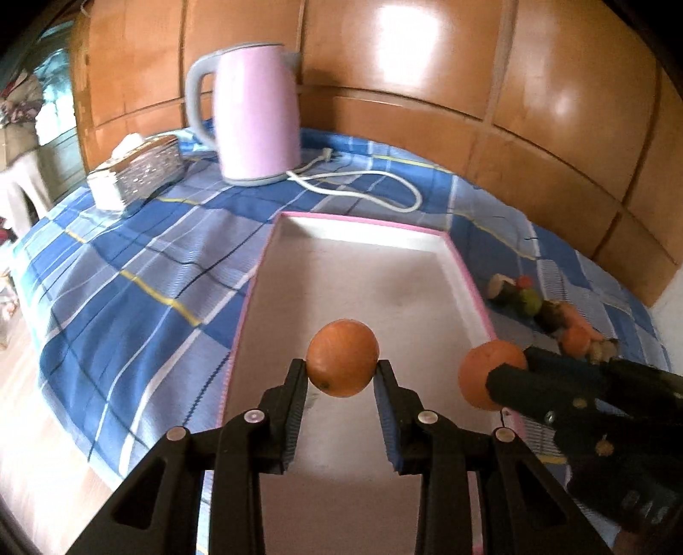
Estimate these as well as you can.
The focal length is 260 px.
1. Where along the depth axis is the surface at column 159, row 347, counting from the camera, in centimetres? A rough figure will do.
Somewhere near 17 centimetres.
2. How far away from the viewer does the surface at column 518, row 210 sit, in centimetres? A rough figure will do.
The camera is 40 centimetres from the surface at column 518, row 210.
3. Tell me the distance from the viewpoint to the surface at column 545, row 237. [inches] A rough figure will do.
It's 15 inches away.
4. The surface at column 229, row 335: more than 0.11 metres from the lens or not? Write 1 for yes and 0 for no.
1
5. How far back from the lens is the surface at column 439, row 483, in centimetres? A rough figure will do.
5 centimetres, roughly.
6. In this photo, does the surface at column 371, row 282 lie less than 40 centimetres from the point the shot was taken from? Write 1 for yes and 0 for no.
1
